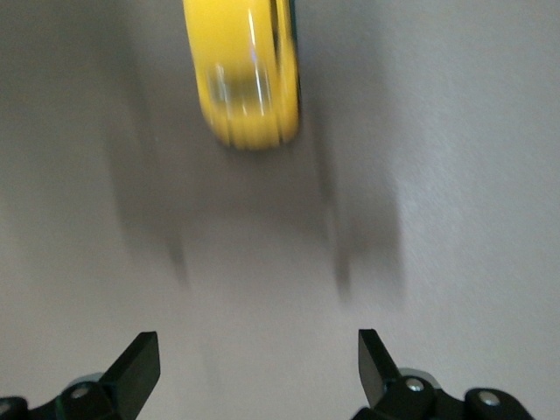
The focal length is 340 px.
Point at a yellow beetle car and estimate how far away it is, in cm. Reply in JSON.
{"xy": [241, 39], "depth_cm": 13.3}
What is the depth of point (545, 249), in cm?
16.8
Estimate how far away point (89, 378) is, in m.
0.22
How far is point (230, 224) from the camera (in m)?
0.19
